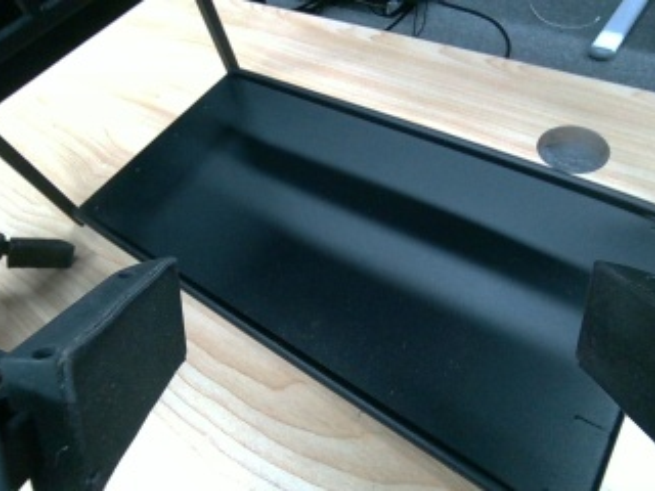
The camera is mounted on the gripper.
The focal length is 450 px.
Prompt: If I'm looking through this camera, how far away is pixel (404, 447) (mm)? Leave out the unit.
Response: 208

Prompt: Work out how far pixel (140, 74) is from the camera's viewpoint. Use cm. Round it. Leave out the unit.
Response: 43

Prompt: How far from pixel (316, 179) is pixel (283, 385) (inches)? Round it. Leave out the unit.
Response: 5

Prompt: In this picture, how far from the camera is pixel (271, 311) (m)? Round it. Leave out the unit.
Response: 0.25

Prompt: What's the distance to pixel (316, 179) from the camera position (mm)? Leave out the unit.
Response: 302

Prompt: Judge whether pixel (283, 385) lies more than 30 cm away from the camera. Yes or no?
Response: No

